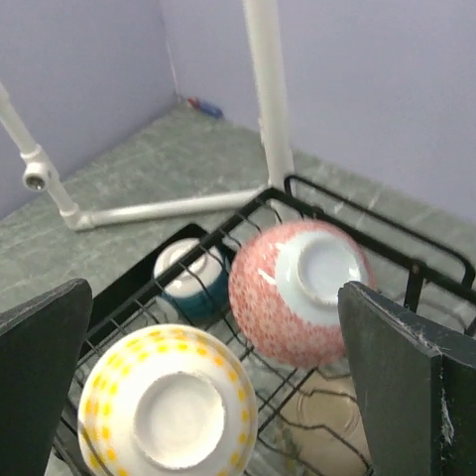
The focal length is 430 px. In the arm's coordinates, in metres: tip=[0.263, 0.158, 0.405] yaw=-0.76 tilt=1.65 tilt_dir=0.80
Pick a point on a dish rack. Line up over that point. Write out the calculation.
Dish rack: pixel (416, 277)
Going straight down, the gripper lands: below the picture
Error right in the picture ≈ 0.127 m
Error up in the picture ≈ 0.121 m
Picture right, in the arm's axes = (cos(yaw), sin(yaw)) = (cos(-0.76), sin(-0.76)) = (0.725, -0.689)
Picture up, in the arm's axes = (-sin(yaw), cos(yaw)) = (0.689, 0.725)
Move = error right × picture right + error up × picture up = 0.127 × (0.725, -0.689) + 0.121 × (0.689, 0.725) = (0.175, 0.000) m
Goal = tip + move = (0.263, 0.158) + (0.175, 0.000) = (0.438, 0.158) m
Distance to move = √(0.175² + 0.000²) = 0.175 m
Already lined up (within 0.02 m)? 0.175 ≥ 0.02, so no
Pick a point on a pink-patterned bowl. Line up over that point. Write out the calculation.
Pink-patterned bowl: pixel (295, 265)
Going straight down, the gripper lands: below the picture
Error right in the picture ≈ 0.033 m
Error up in the picture ≈ 0.100 m
Picture right, in the arm's axes = (cos(yaw), sin(yaw)) = (cos(-0.76), sin(-0.76)) = (0.725, -0.689)
Picture up, in the arm's axes = (-sin(yaw), cos(yaw)) = (0.689, 0.725)
Move = error right × picture right + error up × picture up = 0.033 × (0.725, -0.689) + 0.100 × (0.689, 0.725) = (0.093, 0.050) m
Goal = tip + move = (0.263, 0.158) + (0.093, 0.050) = (0.356, 0.208) m
Distance to move = √(0.093² + 0.050²) = 0.106 m
Already lined up (within 0.02 m)? 0.106 ≥ 0.02, so no
